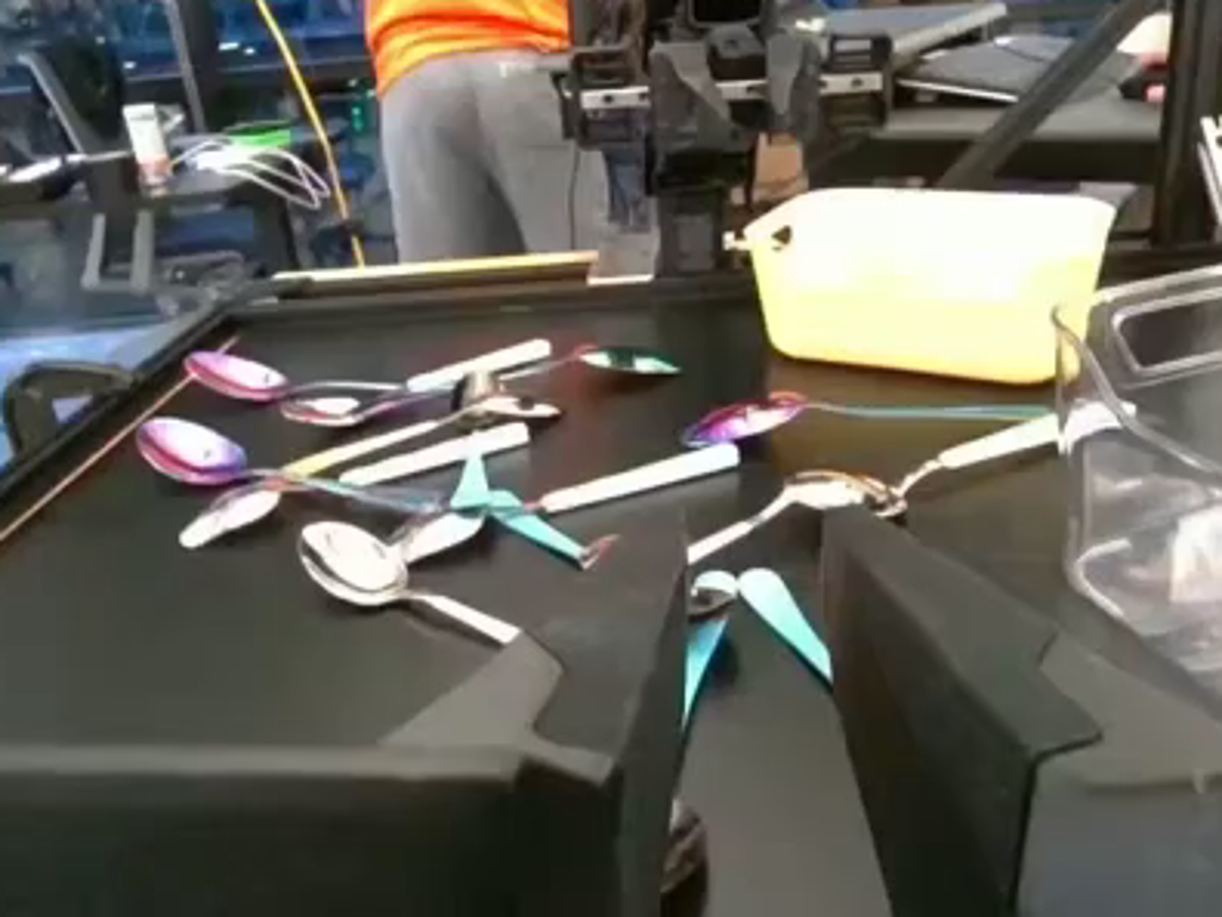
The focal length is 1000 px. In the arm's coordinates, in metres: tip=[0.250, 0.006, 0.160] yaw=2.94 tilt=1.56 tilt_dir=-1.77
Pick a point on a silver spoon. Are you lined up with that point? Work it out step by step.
Silver spoon: at (356, 566)
Spot straight below the gripper: below the picture
Gap right in the picture ≈ -0.147 m
Gap up in the picture ≈ 0.261 m
Picture right, in the arm's axes = (cos(yaw), sin(yaw)) = (cos(2.94), sin(2.94)) = (-0.980, 0.200)
Picture up, in the arm's axes = (-sin(yaw), cos(yaw)) = (-0.200, -0.980)
Move = gap right × picture right + gap up × picture up = -0.147 × (-0.980, 0.200) + 0.261 × (-0.200, -0.980) = (0.092, -0.285) m
New position = tip + move = (0.250, 0.006) + (0.092, -0.285) = (0.342, -0.279) m
Distance to move = √(0.092² + (-0.285)²) = 0.299 m
Lined up (within 0.02 m)? 0.299 ≥ 0.02, so no
